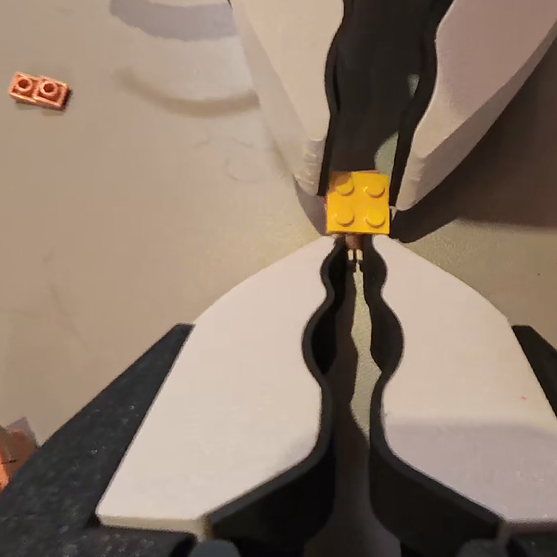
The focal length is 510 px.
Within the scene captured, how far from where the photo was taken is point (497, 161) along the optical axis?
0.474 ft

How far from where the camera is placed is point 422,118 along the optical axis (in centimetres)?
10.7

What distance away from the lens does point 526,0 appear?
94mm

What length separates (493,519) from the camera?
0.193 ft

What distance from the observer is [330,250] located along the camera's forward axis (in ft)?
0.381

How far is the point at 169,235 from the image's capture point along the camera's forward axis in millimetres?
159

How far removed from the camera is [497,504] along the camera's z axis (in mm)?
60

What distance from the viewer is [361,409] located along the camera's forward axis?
13.7 centimetres
